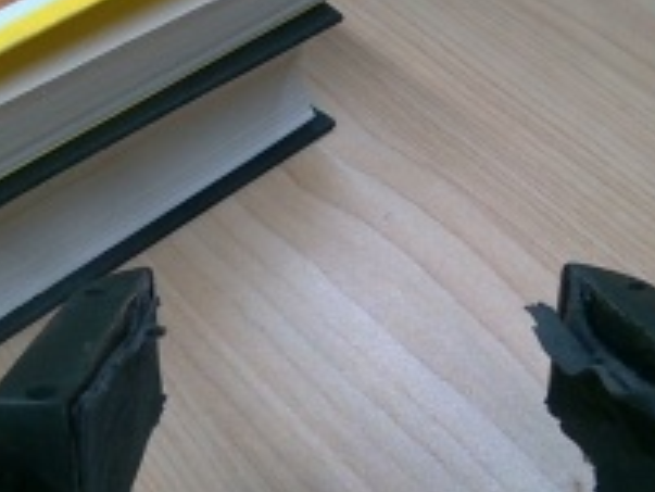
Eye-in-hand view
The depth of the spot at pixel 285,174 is 0.185 m.
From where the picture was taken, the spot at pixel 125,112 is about 0.140 m away.
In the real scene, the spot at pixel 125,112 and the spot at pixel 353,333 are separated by 0.068 m, point to point.
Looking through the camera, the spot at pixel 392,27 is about 0.223 m away.
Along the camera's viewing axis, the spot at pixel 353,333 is 0.160 m out.
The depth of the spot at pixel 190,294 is 0.161 m.
